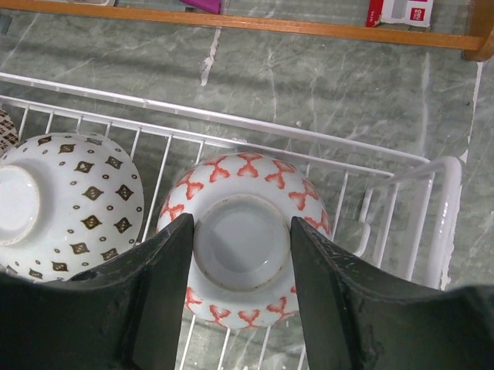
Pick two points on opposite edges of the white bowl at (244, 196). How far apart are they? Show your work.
True size: about 9.2 cm
Edge pixels: (204, 318), (273, 158)
Size in pixels = sqrt((273 - 204)^2 + (318 - 158)^2) = 174 px
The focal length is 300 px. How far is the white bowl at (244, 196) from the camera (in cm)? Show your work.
Depth = focal length * true size / size in pixels = 300 * 9.2 / 174 = 15.9 cm
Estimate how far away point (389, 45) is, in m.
0.252
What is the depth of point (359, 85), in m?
0.253
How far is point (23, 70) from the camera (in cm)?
30.6
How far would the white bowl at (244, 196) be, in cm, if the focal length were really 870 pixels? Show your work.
Depth = focal length * true size / size in pixels = 870 * 9.2 / 174 = 46.0 cm
